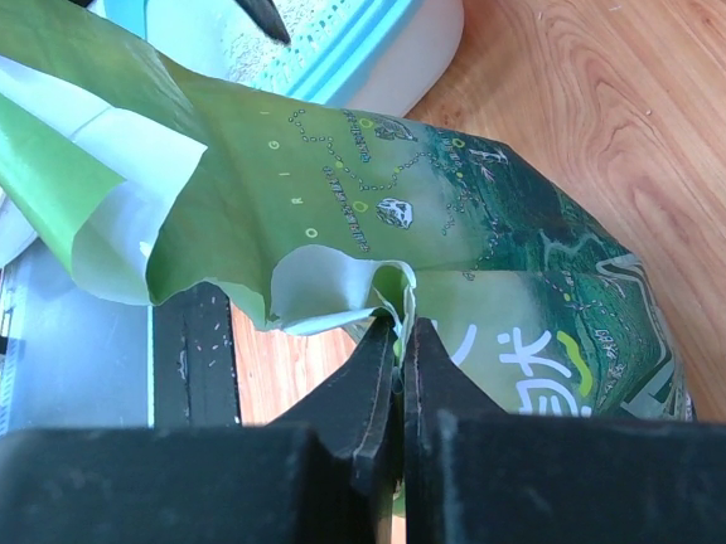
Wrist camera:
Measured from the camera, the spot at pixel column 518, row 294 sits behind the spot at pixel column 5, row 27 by 4.0 centimeters.
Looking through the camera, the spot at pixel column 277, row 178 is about 18.7 centimeters away.
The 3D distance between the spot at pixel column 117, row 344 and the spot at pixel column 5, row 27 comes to 57.2 centimeters.
